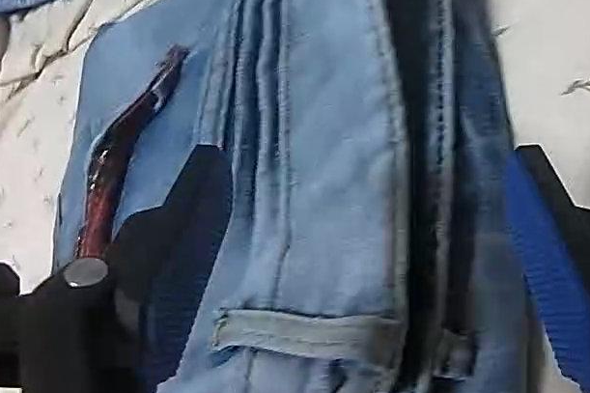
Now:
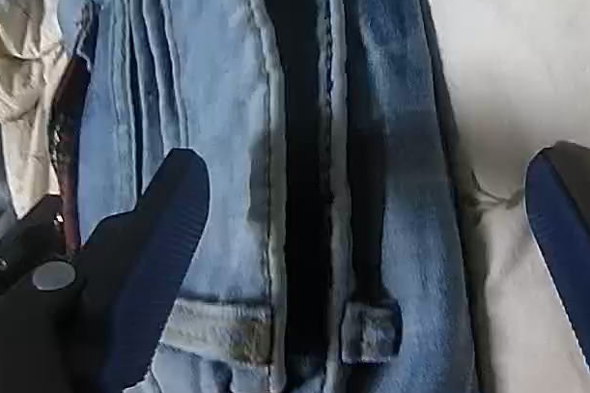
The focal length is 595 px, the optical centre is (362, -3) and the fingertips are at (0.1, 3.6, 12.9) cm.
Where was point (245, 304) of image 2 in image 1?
[367, 321]
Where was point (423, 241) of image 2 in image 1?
[499, 287]
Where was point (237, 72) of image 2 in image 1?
[361, 138]
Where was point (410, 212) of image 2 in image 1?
[491, 263]
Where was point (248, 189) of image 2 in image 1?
[371, 231]
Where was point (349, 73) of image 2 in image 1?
[455, 152]
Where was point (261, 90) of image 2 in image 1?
[387, 155]
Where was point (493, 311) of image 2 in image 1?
[545, 346]
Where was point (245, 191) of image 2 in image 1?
[365, 232]
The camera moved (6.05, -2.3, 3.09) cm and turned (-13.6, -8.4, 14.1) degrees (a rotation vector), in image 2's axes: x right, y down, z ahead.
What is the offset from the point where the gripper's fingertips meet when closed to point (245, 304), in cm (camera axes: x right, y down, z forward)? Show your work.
In image 1: (367, 321)
Lens distortion: too large to triangulate
Depth ≈ 11.0 cm
Right of the camera ≈ -2.4 cm
Down from the camera ≈ 6.4 cm
Offset = (right, down, depth) − fingertips = (-2.4, 6.4, 11.0) − (0.1, 3.6, 12.9) = (-2.5, 2.8, -1.9) cm
Between the fingers? no
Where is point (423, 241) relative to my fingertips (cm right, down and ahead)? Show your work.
In image 1: (499, 287)
Lens distortion: too large to triangulate
Depth ≈ 12.0 cm
Right of the camera ≈ 1.3 cm
Down from the camera ≈ 5.3 cm
Offset = (right, down, depth) − fingertips = (1.3, 5.3, 12.0) − (0.1, 3.6, 12.9) = (1.2, 1.7, -0.9) cm
Between the fingers? maybe
